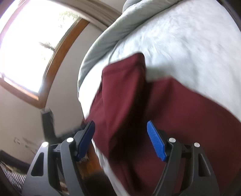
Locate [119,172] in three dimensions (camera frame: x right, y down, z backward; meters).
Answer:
(-0.003, 0.139, -0.138)

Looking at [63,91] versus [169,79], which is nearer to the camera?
[169,79]

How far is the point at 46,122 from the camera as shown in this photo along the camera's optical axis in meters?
0.171

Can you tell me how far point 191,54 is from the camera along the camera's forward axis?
0.475 feet

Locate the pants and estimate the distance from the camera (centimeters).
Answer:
(150,108), 15.4 centimeters

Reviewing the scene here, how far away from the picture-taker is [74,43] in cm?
87.9

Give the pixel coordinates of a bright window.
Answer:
(30,44)

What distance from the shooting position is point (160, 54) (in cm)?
22.0

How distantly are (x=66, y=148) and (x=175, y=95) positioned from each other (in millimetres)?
160

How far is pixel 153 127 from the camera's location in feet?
0.308

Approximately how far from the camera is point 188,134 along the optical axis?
3.83 inches

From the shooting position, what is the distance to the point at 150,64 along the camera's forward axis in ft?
0.774

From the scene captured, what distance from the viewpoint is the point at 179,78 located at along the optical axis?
0.513ft

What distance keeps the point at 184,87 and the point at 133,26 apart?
45.4cm

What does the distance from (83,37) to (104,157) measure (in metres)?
1.191

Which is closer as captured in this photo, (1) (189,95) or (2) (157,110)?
(1) (189,95)

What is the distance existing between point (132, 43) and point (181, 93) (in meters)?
0.328

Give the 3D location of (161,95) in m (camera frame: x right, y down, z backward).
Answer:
(0.069, -0.007, -0.149)

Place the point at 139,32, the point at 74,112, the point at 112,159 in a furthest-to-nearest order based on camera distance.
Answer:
1. the point at 74,112
2. the point at 139,32
3. the point at 112,159
